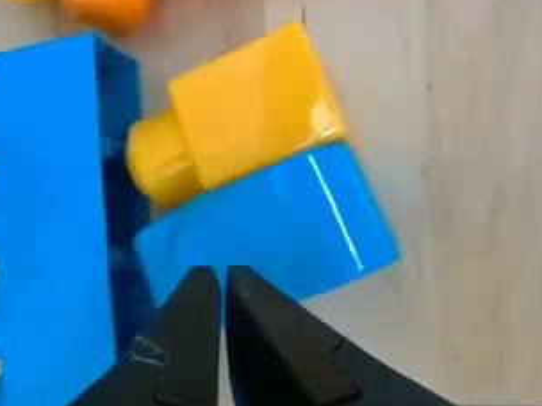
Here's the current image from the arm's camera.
does the small blue block at column 271, row 244 sit further than 20 centimeters away from the lens
Answer:
nope
does the long blue block at column 36, row 219 sit further than 39 centimeters away from the lens
Answer:
nope
does point column 259, row 253 sit further than 7 centimeters away from the lens
Answer:
yep
does the small yellow block at column 230, row 121 sit further than 30 centimeters away from the lens
Answer:
nope
does point column 369, row 385 sit further than 12 centimeters away from the lens
Answer:
nope
